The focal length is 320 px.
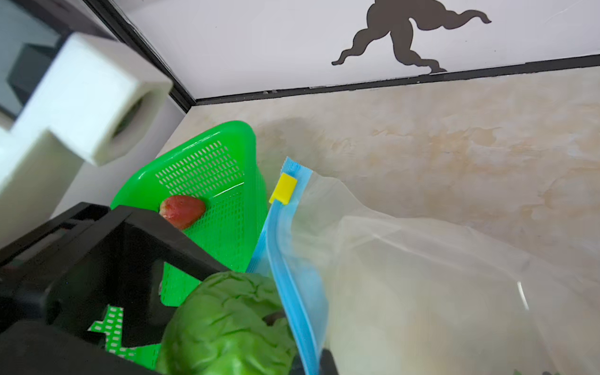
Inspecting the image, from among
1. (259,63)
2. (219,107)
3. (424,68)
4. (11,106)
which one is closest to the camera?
(11,106)

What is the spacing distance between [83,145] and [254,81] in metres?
0.652

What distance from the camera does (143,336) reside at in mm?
157

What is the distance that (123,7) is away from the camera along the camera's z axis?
2.317ft

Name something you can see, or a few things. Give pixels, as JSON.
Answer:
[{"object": "bag", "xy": [461, 291]}]

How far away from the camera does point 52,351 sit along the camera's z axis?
0.087 meters

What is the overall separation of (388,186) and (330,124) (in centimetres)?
16.6

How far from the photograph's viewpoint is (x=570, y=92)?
35.4cm

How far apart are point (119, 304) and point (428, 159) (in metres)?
0.357

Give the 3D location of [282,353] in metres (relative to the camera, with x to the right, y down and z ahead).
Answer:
(-0.006, 0.052, 0.107)

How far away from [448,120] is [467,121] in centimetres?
2.4

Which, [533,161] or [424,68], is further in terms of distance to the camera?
[424,68]

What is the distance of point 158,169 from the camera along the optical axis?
1.745ft

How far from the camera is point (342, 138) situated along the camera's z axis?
1.619 ft

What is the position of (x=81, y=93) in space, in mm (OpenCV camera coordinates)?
(-58, -23, 87)

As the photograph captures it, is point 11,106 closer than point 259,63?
Yes

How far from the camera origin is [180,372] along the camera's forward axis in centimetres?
10.7

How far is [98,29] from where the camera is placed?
96mm
